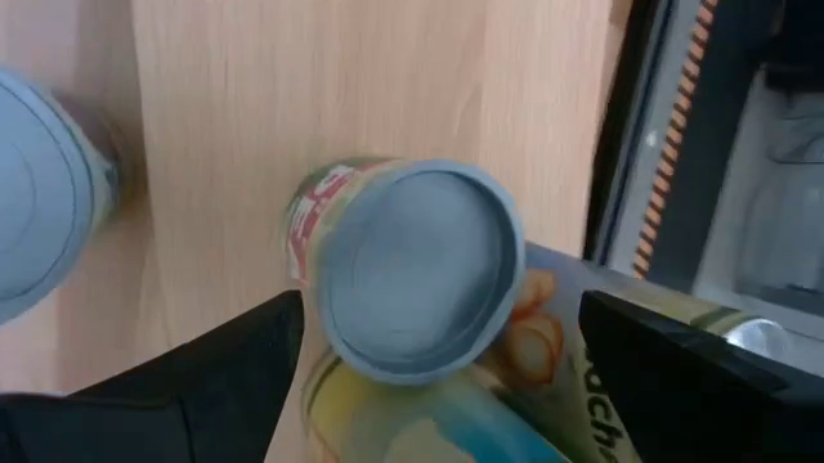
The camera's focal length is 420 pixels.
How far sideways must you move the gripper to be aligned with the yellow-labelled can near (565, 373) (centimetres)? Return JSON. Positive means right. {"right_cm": 4.2}
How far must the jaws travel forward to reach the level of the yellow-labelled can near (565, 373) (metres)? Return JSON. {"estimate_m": 0.018}
